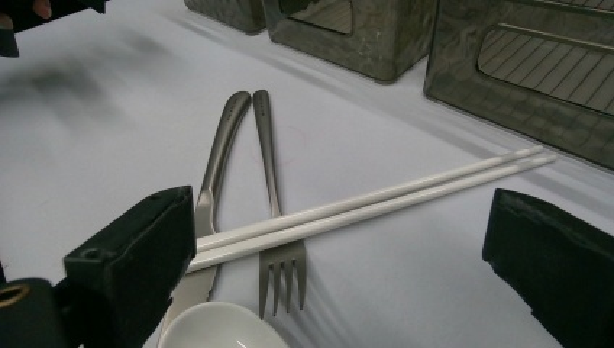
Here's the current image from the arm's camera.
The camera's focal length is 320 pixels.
What's the 3D distance pixel (x=527, y=25) to pixel (x=109, y=292)? Report lengths in cm. Digits only.
Answer:
20.0
Which one is more distant from the lens: pixel (x=109, y=292) or pixel (x=57, y=123)?
Answer:
pixel (x=57, y=123)
Find which of pixel (x=440, y=257) and pixel (x=401, y=42) lies farther from the camera.
Answer:
pixel (x=401, y=42)
How far do you reckon pixel (x=354, y=271) is from pixel (x=57, y=123)? Report lengths in cm. Digits only.
Answer:
29.3
how far apart pixel (x=239, y=237) and pixel (x=440, y=257)
Report lengths in cm. Digits only.
Answer:
10.3
Give me the range from the camera to pixel (x=239, y=237). Report lengths in cm. Digits only.
Answer:
17.1
Estimate the distance between the camera and pixel (x=354, y=271). Report lengths in cm. Digits only.
Answer:
15.1
Is pixel (x=527, y=25) nearer than 6 cm to the camera or not? (Y/N)
Answer:
N.
